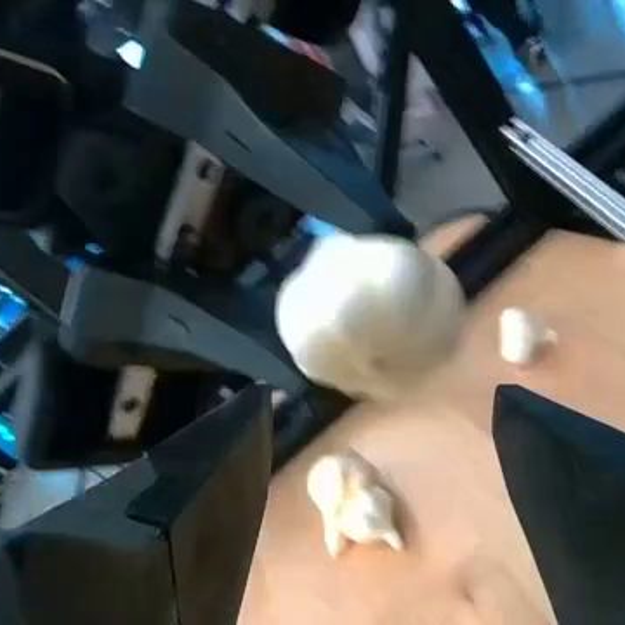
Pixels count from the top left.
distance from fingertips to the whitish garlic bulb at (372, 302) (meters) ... 0.025
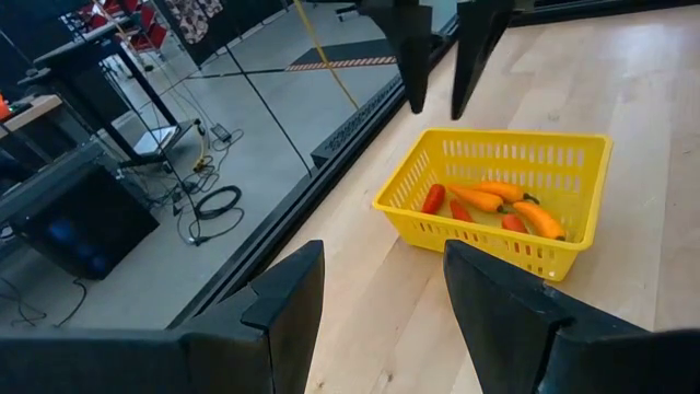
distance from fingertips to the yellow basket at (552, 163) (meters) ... 0.240
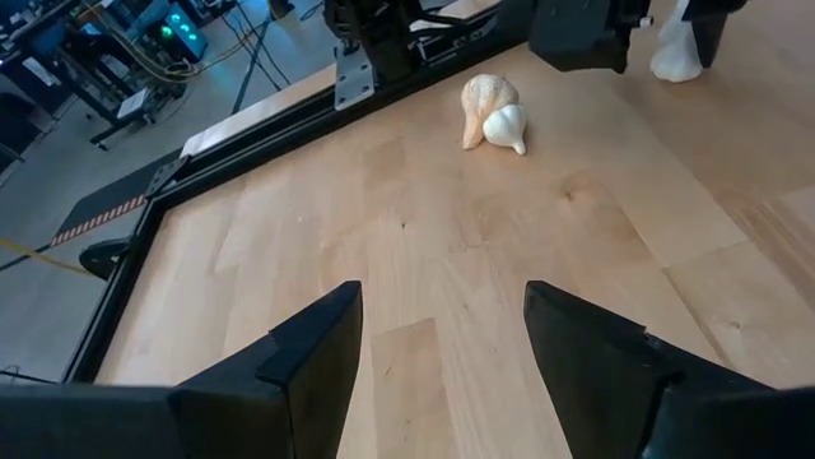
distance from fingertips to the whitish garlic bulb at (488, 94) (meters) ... 0.273
